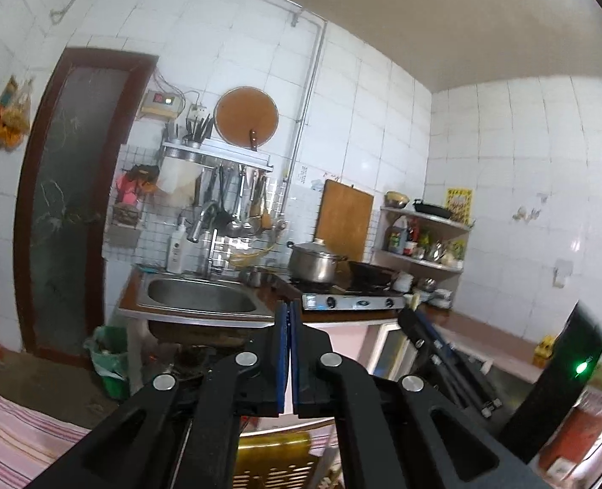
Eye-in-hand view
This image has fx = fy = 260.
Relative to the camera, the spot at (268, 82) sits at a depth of 134.3 centimeters.
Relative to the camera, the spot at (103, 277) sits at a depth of 109.1 centimeters.
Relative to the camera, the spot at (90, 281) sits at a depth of 105.8 centimeters.
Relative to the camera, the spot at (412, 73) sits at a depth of 188.9 centimeters.
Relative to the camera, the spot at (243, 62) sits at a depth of 124.5 centimeters.
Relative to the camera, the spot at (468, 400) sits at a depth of 9.9 centimeters.
